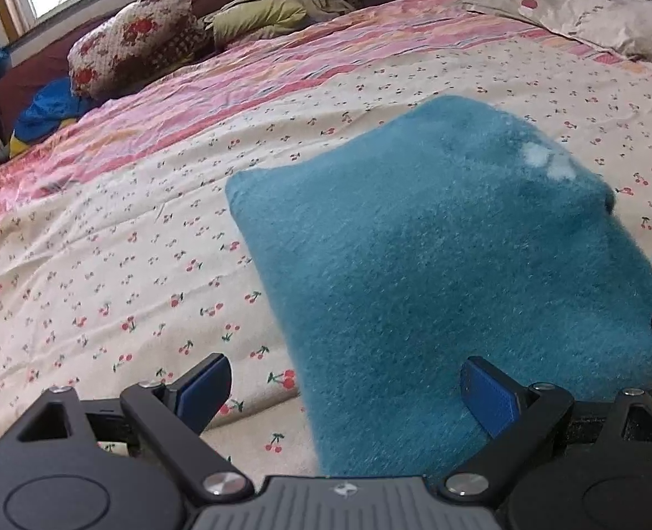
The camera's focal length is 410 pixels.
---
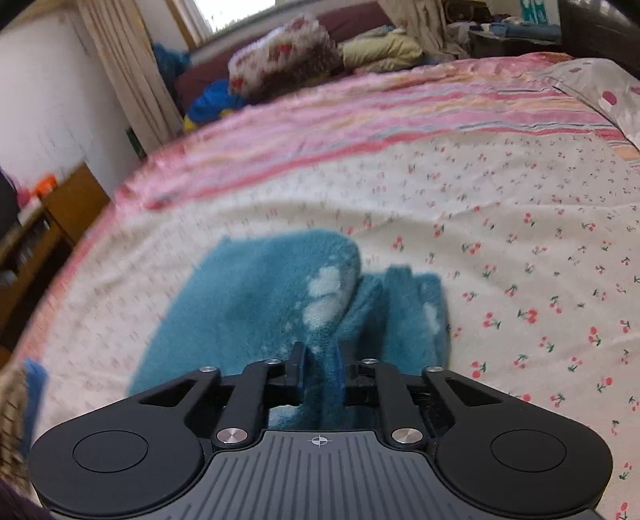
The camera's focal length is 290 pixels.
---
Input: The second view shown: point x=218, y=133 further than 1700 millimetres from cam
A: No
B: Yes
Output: A: No
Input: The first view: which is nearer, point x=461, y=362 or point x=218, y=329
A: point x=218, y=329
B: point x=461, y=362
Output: B: point x=461, y=362
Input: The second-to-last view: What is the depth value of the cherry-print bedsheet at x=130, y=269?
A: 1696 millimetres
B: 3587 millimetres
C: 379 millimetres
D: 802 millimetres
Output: C: 379 millimetres
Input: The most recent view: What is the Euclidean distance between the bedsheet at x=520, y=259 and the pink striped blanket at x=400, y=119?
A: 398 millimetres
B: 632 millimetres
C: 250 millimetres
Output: A: 398 millimetres
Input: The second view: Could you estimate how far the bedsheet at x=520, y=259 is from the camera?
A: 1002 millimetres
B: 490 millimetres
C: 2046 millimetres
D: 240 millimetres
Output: D: 240 millimetres
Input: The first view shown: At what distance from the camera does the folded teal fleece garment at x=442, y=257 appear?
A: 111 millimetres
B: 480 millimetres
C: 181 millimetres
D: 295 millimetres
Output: C: 181 millimetres
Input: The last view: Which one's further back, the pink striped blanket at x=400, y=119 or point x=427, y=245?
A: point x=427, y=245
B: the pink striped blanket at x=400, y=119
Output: B: the pink striped blanket at x=400, y=119
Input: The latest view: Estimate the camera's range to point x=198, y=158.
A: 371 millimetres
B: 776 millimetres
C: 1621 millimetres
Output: B: 776 millimetres
